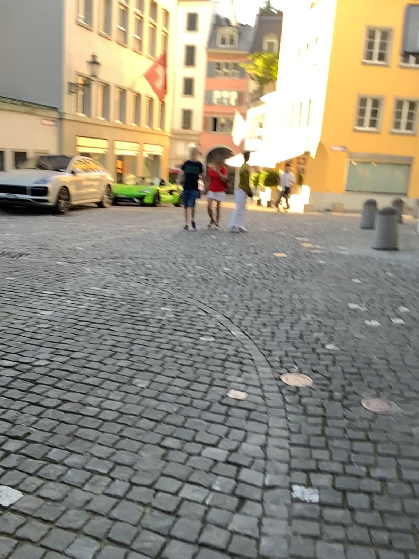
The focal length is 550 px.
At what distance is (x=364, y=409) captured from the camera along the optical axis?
2.93m

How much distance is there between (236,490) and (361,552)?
527mm

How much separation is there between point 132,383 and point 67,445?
75 cm

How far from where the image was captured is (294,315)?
470cm

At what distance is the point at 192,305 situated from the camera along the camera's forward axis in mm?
4899

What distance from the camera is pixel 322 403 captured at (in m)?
3.00

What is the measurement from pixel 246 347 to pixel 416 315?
5.68ft

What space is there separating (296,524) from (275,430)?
70cm

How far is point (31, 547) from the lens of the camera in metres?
1.77

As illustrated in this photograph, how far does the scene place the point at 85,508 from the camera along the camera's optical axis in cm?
198

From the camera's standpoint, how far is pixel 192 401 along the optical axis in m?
2.94

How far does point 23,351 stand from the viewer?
341 centimetres

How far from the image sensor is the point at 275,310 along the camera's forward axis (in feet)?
15.9

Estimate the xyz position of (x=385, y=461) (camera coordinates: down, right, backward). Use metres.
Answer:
(0.80, 0.77, -2.42)

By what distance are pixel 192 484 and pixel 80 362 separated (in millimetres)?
1378

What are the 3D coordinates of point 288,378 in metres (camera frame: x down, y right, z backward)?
(0.59, 0.47, -3.30)

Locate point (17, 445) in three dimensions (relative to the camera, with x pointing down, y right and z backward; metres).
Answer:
(0.71, -0.81, -2.34)
